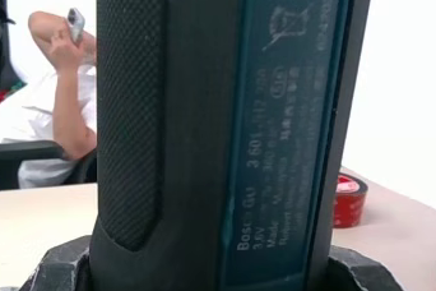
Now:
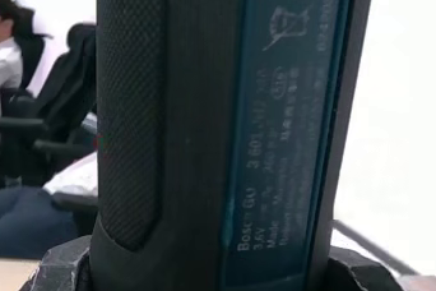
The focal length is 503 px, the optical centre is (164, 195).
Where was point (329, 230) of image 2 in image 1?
on the gripper
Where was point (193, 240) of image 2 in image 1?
on the gripper
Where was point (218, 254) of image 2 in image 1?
on the gripper
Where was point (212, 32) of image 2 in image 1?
on the gripper
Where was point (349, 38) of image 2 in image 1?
on the gripper
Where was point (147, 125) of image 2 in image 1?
on the gripper
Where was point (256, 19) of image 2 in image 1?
on the gripper
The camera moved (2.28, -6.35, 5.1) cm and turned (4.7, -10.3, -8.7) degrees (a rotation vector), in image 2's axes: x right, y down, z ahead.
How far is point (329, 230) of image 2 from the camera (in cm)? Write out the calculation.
In image 1: it moves with the camera, so can't triangulate
Depth ≈ 7.1 cm
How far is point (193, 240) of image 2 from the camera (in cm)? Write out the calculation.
In image 1: it moves with the camera, so can't triangulate
Depth ≈ 6.2 cm
